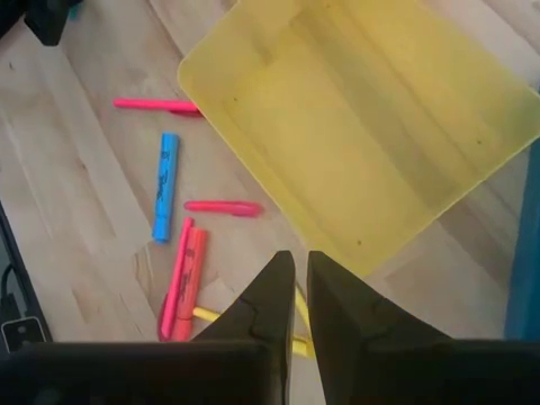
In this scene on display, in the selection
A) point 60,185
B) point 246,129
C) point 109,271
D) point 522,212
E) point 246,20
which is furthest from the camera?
point 60,185

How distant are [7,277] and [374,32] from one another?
1.747 feet

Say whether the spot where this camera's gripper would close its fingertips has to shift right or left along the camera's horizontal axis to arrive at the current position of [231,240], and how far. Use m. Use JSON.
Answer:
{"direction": "left", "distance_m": 0.050}

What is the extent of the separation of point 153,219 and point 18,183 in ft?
0.771

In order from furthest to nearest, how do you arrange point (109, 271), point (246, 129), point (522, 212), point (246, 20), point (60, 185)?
point (60, 185)
point (109, 271)
point (246, 129)
point (246, 20)
point (522, 212)

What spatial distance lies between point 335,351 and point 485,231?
276 millimetres

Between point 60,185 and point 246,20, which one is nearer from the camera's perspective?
point 246,20

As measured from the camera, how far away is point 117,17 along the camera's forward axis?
46.5 cm

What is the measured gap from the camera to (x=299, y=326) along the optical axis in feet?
1.127

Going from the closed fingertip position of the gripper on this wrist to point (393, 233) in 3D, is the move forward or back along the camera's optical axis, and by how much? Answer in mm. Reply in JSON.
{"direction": "forward", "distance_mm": 216}

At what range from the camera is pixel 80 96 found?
472 mm

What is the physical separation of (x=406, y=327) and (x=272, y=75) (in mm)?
355

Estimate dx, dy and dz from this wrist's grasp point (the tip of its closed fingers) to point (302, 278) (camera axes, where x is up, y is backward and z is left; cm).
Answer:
(-5.4, -23.9, -2.1)

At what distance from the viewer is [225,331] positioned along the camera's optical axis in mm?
60

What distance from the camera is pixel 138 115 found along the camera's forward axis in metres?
0.436

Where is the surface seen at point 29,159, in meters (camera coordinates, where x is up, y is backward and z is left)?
(0.060, -0.493, 0.330)

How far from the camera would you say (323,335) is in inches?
3.48

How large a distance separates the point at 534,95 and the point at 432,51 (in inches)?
4.12

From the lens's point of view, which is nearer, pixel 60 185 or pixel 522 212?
pixel 522 212

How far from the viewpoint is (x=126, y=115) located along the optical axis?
1.451 feet

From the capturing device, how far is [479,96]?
30.3 centimetres

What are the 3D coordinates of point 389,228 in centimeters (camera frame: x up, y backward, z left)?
(-2.4, -32.7, -10.7)

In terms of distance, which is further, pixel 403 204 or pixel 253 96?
pixel 253 96

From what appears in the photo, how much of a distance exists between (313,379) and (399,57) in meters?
0.310

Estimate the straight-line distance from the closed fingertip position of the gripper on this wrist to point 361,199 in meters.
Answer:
0.242

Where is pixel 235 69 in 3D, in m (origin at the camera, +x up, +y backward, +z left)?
(0.140, -0.381, 0.036)

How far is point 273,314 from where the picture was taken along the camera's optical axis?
0.217ft
